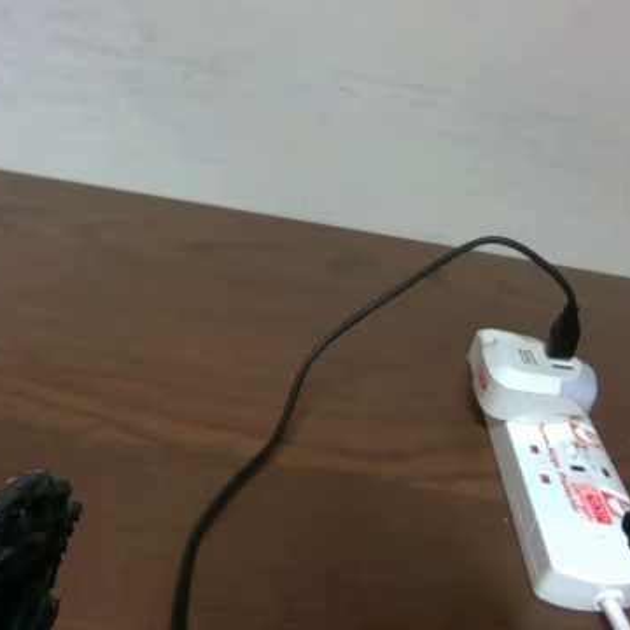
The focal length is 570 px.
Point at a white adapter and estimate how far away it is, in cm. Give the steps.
Location: (536, 391)
Edges: (505, 487), (608, 458)
Apparent size = √((608 − 505)² + (487 − 458)²) = 107 px
Actual size ≈ 6.3 cm
Depth = focal length × actual size ÷ apparent size = 570 × 6.3 ÷ 107 = 33.6 cm
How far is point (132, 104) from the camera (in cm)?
56.3
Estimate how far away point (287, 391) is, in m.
0.373
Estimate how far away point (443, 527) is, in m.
0.297
